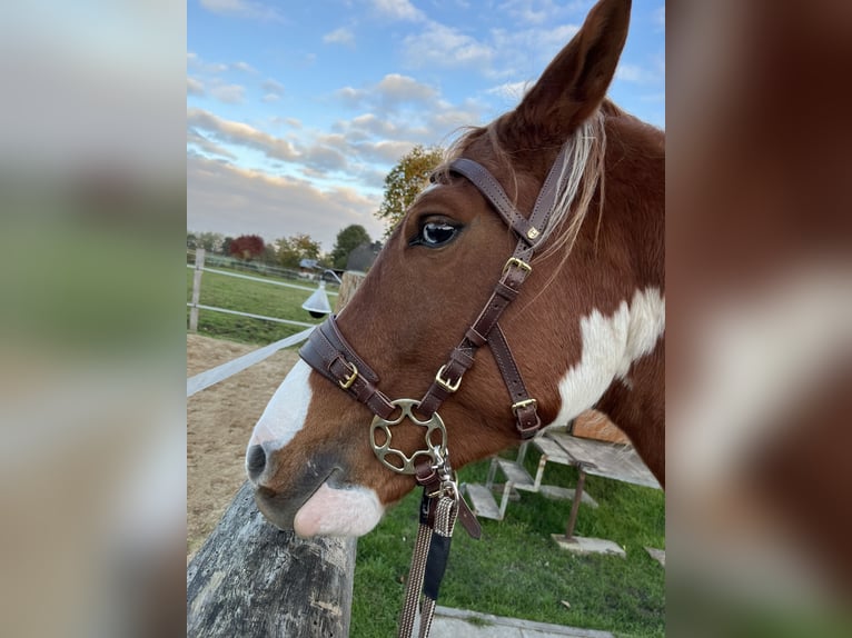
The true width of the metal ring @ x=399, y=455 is 95 mm.
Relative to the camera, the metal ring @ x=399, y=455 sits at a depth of 689 mm.
